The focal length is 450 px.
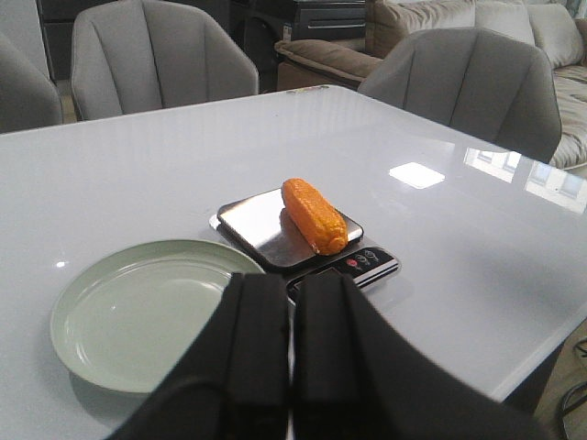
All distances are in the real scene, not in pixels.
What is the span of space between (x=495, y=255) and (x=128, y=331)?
0.44 metres

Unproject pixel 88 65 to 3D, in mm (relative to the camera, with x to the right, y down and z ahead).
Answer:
(-480, -313, 1058)

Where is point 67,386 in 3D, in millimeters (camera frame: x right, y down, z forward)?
(-183, 151, 367)

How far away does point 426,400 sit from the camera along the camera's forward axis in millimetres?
64

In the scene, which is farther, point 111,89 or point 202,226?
point 111,89

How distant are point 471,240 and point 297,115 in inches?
19.80

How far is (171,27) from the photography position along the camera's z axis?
121.3 cm

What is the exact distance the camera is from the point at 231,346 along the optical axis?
8.2 centimetres

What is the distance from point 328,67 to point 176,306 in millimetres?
1567

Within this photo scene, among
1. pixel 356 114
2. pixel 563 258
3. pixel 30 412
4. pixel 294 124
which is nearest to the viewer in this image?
pixel 30 412

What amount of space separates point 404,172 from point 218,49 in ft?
2.33

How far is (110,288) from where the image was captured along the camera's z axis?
1.495 feet

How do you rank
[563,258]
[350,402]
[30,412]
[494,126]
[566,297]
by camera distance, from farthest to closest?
[494,126] → [563,258] → [566,297] → [30,412] → [350,402]

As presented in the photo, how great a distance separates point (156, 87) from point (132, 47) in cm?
11.6

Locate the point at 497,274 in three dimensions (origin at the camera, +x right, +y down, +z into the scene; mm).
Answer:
(245, 90, 545)

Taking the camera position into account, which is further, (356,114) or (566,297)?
(356,114)

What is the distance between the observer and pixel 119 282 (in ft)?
1.52

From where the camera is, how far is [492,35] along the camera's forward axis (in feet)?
3.56

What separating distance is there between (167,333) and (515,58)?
1.00 meters

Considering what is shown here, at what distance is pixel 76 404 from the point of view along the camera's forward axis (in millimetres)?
354

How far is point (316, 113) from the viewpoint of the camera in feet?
3.29

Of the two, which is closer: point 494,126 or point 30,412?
point 30,412

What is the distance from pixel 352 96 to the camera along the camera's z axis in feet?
3.69
